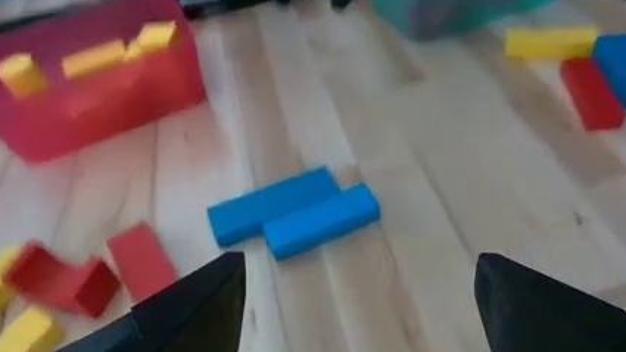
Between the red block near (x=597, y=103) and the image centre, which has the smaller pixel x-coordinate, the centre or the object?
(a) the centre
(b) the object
(a)
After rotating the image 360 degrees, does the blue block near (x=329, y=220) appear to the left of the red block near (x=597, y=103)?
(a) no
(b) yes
(b)
